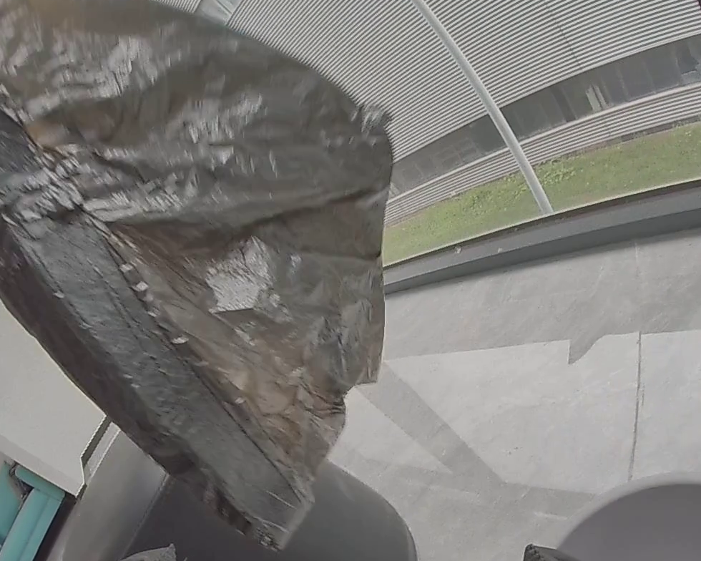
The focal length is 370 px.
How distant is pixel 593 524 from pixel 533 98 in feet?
2.444

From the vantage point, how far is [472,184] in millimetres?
863

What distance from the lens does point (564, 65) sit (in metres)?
0.614

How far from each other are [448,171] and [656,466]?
71.9 cm

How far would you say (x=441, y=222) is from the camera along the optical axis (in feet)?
3.188

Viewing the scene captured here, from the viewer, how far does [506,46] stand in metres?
0.638

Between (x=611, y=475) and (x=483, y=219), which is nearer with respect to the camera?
(x=611, y=475)

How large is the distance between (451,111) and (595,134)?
0.295 m

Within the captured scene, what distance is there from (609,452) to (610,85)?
2.107ft

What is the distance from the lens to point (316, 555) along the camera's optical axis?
0.339m

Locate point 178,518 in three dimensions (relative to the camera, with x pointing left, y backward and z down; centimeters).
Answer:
(15.9, -27.1, 20.9)

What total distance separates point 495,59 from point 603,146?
10.72 inches

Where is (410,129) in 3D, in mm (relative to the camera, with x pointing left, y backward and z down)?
(-135, -846, -346)

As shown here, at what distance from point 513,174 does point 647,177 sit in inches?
11.11

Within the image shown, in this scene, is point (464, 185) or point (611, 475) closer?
point (611, 475)

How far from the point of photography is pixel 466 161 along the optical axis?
83.2 cm

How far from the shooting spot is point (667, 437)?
383 millimetres

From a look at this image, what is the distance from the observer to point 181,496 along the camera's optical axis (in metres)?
0.276

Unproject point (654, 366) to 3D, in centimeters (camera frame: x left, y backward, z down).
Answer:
(-47.3, -46.9, 10.7)

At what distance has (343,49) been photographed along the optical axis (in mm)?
771
